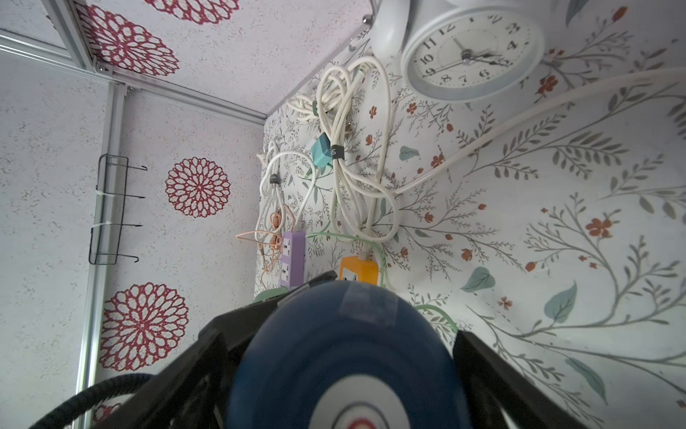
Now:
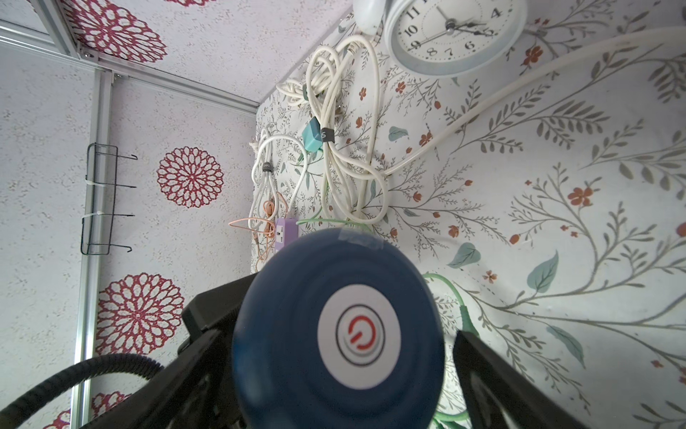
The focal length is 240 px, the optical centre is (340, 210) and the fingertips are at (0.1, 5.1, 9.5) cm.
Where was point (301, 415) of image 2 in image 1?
out of view
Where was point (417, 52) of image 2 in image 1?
[431, 78]
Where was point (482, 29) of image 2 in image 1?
[497, 60]
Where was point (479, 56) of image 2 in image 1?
[493, 83]
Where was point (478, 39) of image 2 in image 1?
[493, 68]
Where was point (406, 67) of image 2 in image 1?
[419, 90]
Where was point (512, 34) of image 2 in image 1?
[528, 65]
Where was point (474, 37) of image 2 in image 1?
[489, 66]
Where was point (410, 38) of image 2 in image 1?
[425, 65]
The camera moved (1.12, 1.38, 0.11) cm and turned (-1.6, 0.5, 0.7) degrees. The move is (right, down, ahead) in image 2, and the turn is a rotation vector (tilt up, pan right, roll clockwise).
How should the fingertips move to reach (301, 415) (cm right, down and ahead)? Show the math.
Same point in image 1: out of view, so can't triangulate
Estimated depth ≈ 6.8 cm
Right of the camera ≈ -1.1 cm
Down from the camera ≈ 5.4 cm
From the fingertips = (right, down, depth) - fingertips = (-1.1, 5.4, 6.8) - (0.1, 5.1, 9.5) = (-1.2, 0.3, -2.7) cm
Between the fingers? maybe
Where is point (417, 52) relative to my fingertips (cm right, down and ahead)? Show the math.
Same point in image 1: (431, 78)
Lens distortion: small
With the camera's turn undone = (431, 78) rotated by (1.6, -0.5, -0.7) degrees = (428, 68)
Shift in y = 68 - 52 = 16 px
Pixels from centre = 68 - 210 = -142 px
Depth = (focal length * move down - pixels from centre * move ahead) / shift = (240 * 1.38 - (-142) * 0.11) / 16 = (331.2 - (-15.62)) / 16 = 346.82 / 16 = 21.7 cm
Right of the camera ≈ 7.0 cm
Down from the camera ≈ -13.3 cm
From the fingertips = (right, down, depth) - fingertips = (7.0, -13.3, 21.7) - (0.1, 5.1, 9.5) = (6.9, -18.4, 12.2) cm
Between the fingers? no
